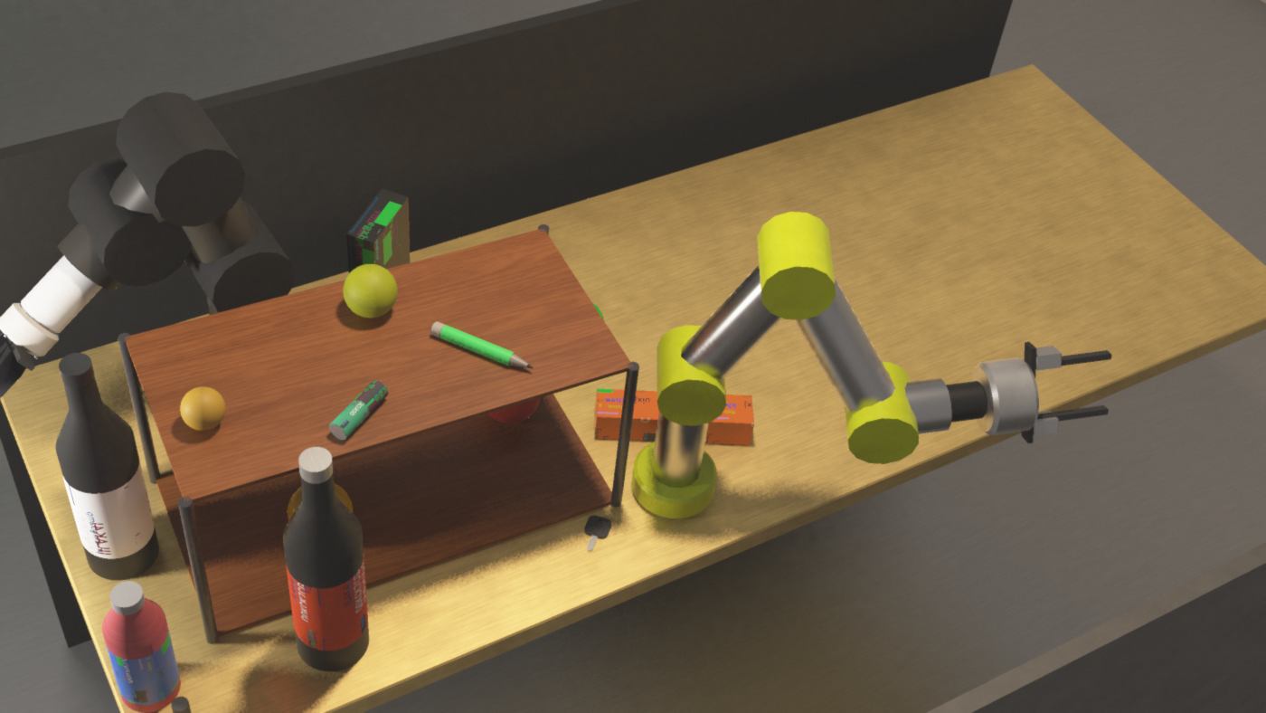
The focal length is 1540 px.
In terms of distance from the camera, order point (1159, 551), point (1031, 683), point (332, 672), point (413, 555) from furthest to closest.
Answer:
point (1159, 551), point (413, 555), point (332, 672), point (1031, 683)

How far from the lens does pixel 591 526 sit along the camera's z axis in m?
1.767

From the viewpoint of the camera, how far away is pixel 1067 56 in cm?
375.4

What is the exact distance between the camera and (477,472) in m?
1.803

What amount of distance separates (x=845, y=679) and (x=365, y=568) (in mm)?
1050

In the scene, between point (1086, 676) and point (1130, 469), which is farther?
point (1130, 469)

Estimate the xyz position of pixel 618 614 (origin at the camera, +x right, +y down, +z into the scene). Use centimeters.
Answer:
(-2.4, 42.3, 253.1)

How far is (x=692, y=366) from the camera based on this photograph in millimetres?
1638

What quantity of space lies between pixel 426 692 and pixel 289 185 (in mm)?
855

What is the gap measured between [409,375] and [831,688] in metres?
1.153

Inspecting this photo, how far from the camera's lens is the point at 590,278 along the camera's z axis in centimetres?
205.4

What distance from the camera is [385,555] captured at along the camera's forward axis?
1712 millimetres

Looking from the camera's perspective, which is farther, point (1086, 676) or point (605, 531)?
point (605, 531)

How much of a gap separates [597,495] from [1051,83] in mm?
1132

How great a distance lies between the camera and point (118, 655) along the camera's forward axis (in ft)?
4.884

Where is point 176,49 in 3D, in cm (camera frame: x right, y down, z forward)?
(-102.5, -69.0, 346.9)

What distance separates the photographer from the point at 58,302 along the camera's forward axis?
164.3cm
